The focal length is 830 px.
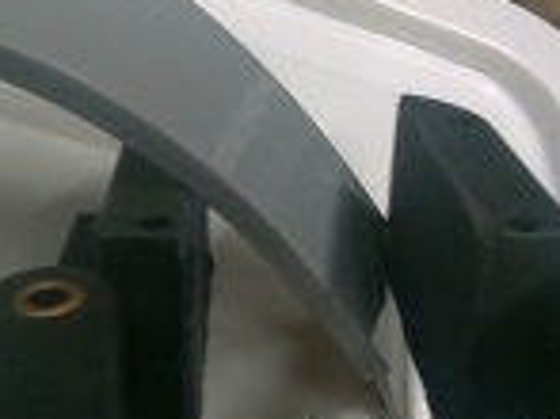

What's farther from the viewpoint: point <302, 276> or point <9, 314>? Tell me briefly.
Point <302, 276>, it's more distant.
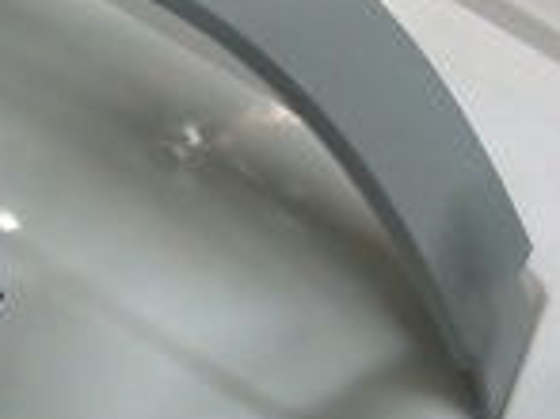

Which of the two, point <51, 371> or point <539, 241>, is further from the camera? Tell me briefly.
It's point <539, 241>.
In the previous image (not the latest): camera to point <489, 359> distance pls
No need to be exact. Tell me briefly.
Somewhere near 3 inches.
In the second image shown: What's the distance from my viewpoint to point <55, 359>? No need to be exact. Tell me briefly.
The depth is 5 inches.
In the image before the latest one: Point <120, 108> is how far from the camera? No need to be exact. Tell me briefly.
3 inches from the camera.
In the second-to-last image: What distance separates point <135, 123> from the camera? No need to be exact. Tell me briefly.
Looks like 3 inches.
